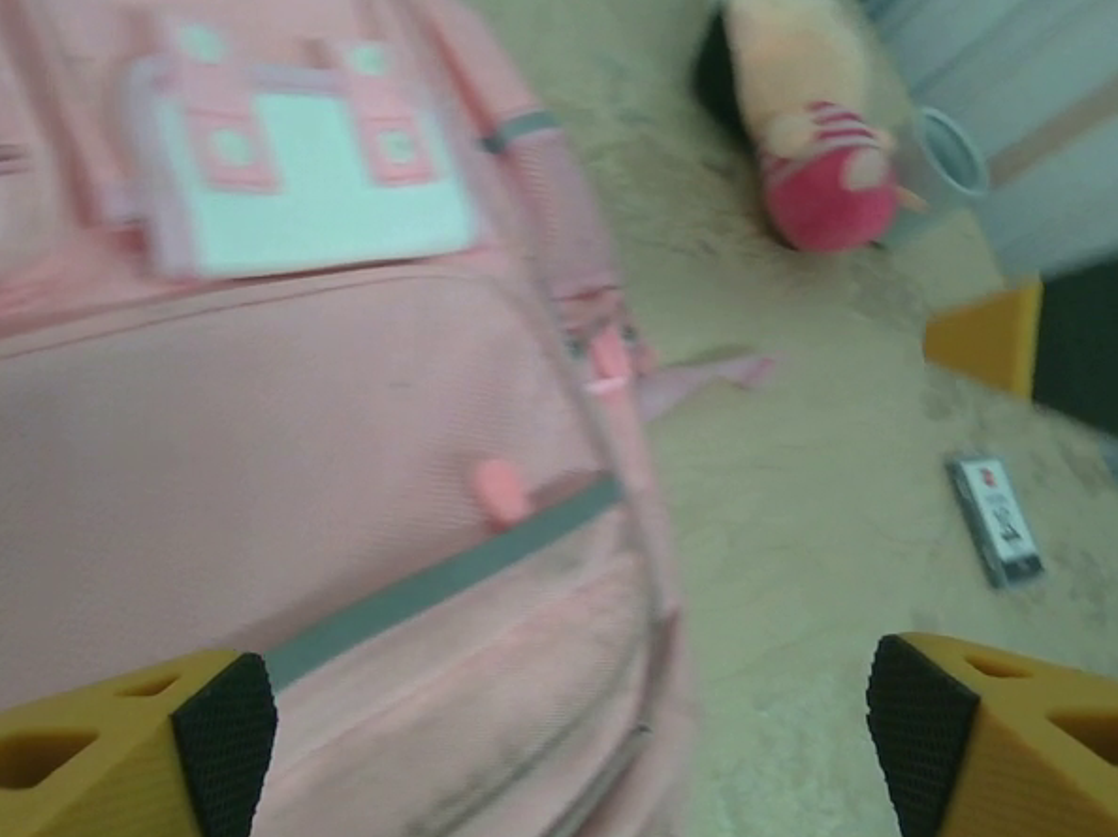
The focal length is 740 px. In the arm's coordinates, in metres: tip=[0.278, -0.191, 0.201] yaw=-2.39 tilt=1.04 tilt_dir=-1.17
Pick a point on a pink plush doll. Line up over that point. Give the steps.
Pink plush doll: at (819, 138)
Going straight down, the gripper lands at: (351, 732)
Error right in the image ≈ 0.240 m
Error up in the image ≈ 0.339 m
Image right, in the arm's axes = (cos(yaw), sin(yaw)) = (cos(-2.39), sin(-2.39)) = (-0.731, -0.683)
Image up, in the arm's axes = (-sin(yaw), cos(yaw)) = (0.683, -0.731)
Move = error right · image right + error up · image up = 0.240 · (-0.731, -0.683) + 0.339 · (0.683, -0.731) = (0.056, -0.412) m
Target = tip + move = (0.278, -0.191) + (0.056, -0.412) = (0.334, -0.603) m
Length of the move = √(0.056² + (-0.412)²) = 0.416 m
Already lined up (within 0.02 m)? 0.416 ≥ 0.02, so no
